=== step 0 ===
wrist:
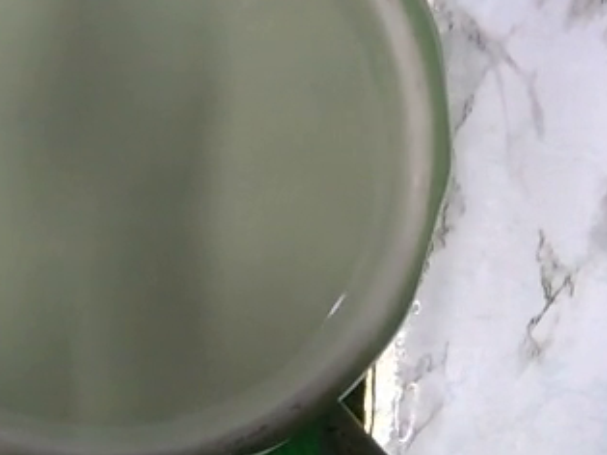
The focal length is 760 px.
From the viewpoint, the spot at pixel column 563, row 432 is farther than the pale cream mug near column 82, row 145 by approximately 0.110 meters.
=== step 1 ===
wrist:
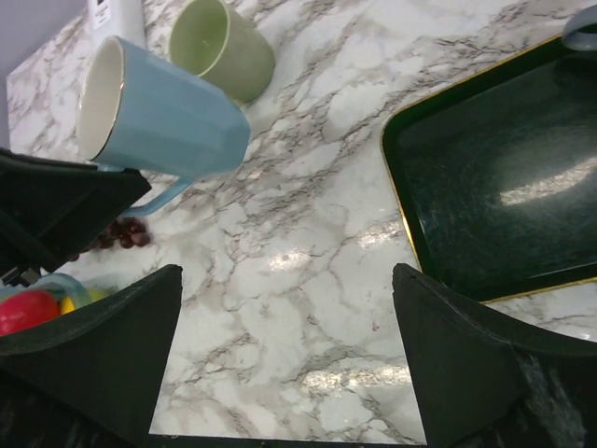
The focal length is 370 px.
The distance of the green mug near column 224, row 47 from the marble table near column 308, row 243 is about 0.214 meters.
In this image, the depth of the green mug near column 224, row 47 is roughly 0.355 meters.
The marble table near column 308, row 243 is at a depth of 0.397 meters.
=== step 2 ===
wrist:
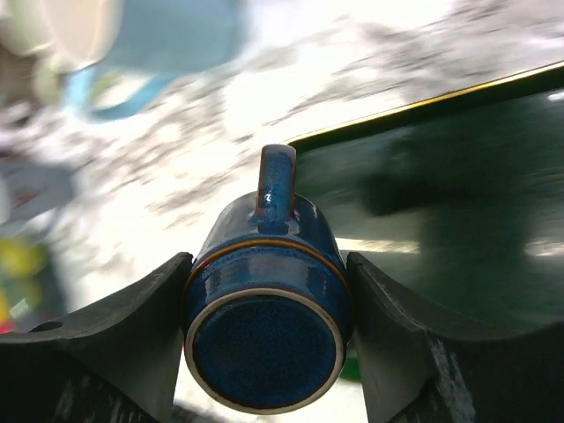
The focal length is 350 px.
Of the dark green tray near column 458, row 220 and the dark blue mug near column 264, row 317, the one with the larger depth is the dark green tray.
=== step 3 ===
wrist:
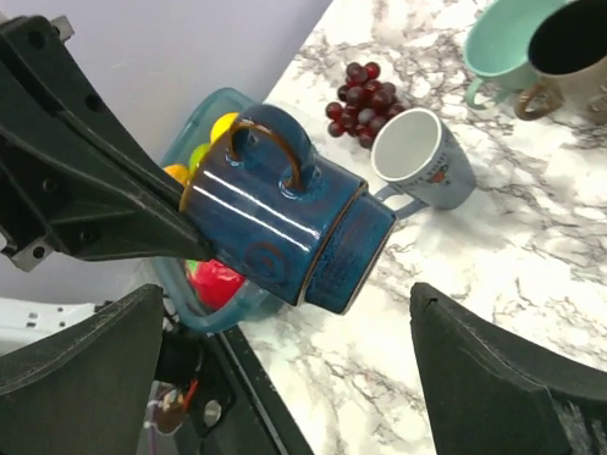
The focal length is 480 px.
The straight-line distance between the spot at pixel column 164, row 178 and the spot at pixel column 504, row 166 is 0.334 meters.
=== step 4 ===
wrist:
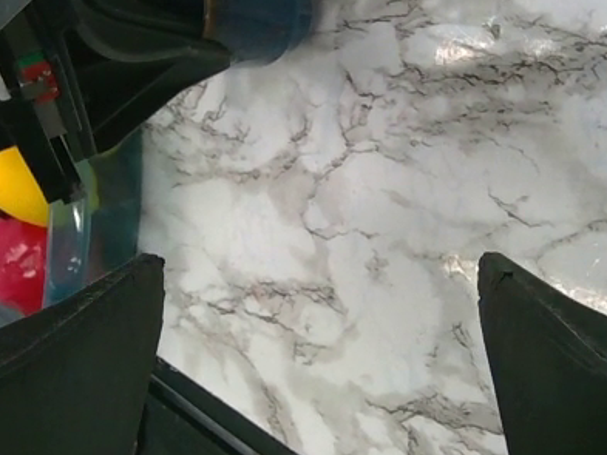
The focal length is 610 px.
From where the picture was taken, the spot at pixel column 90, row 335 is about 0.108 meters away.
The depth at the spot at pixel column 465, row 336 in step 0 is 0.199 meters.
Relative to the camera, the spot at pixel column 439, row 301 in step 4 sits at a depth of 0.315 meters.
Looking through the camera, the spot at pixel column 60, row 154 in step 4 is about 0.247 meters away.
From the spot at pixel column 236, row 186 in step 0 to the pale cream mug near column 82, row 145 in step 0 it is 0.021 meters.
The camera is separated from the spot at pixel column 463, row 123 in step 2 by 0.194 meters.
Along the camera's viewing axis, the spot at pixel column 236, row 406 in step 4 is 0.443 meters out.
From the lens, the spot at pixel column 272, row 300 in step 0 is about 0.107 meters away.
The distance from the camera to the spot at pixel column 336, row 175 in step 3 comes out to 0.192 meters.
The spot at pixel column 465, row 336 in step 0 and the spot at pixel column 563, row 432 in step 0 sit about 0.044 meters from each other.
